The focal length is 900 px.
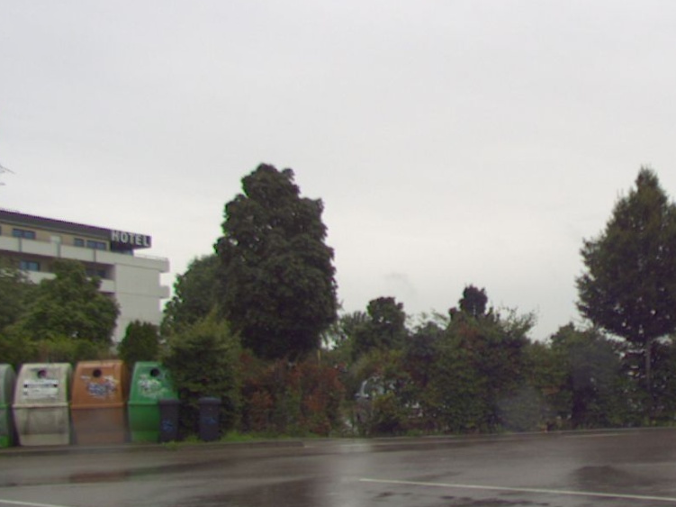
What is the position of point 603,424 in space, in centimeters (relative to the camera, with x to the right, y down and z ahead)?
(650, 404, 2117)

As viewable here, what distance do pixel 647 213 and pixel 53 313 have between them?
23.0 m

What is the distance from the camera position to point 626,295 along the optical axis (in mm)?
21716

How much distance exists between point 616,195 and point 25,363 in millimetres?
14785

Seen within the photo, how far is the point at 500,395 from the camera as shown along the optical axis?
2111 cm

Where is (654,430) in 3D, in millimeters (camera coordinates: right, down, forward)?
(7901, 4255, 21301)

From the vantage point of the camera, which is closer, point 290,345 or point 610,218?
point 610,218

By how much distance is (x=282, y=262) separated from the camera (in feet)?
77.5

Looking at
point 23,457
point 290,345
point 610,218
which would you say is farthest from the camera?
point 290,345

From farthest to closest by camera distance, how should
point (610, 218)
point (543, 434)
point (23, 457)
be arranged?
1. point (610, 218)
2. point (543, 434)
3. point (23, 457)

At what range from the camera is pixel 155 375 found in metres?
20.5

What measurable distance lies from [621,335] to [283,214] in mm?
9413

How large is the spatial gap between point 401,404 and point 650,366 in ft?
21.6

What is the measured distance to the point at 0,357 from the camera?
21.7 m

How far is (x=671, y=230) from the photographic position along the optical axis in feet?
70.3

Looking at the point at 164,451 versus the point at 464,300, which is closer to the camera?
the point at 164,451

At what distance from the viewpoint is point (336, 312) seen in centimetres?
2502

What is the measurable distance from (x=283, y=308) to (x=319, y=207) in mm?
3219

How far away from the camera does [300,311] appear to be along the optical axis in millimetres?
23738

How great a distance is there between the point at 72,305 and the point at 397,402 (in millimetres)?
18725

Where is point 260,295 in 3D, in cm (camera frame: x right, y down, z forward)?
(-188, 107, 2356)

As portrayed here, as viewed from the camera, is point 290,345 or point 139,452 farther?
point 290,345

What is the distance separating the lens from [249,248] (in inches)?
990
